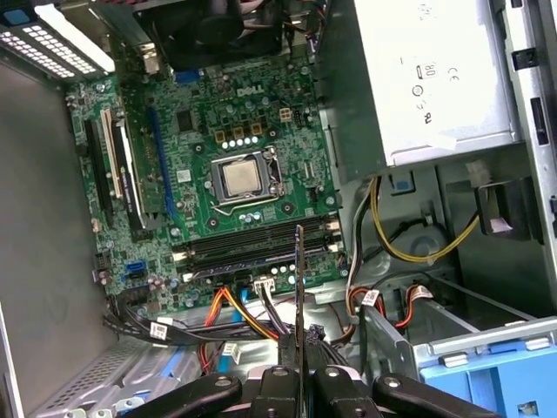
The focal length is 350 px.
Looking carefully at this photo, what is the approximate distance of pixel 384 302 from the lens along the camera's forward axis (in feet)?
1.153

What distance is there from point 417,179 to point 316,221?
11.6 centimetres

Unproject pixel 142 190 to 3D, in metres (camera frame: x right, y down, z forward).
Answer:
(-0.108, -0.019, 0.275)

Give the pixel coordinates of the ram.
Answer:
[298,288]

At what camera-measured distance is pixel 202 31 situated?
243mm

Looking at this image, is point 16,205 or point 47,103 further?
point 47,103

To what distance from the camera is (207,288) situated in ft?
1.128

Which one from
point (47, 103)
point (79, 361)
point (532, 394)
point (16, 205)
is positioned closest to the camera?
point (532, 394)

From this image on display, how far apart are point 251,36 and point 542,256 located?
0.843 feet

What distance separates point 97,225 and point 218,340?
0.549 feet

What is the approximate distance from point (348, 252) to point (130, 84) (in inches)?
10.00

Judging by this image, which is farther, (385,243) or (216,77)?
(216,77)

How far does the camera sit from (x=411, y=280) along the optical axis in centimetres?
34.9

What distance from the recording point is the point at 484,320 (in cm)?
22.8

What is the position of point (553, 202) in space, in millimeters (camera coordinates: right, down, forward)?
(156, -6, 193)

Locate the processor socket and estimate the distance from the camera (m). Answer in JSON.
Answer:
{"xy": [239, 178], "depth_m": 0.339}

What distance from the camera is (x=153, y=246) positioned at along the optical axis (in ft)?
1.128

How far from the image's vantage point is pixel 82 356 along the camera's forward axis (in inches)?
11.47

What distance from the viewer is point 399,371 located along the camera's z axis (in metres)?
0.234
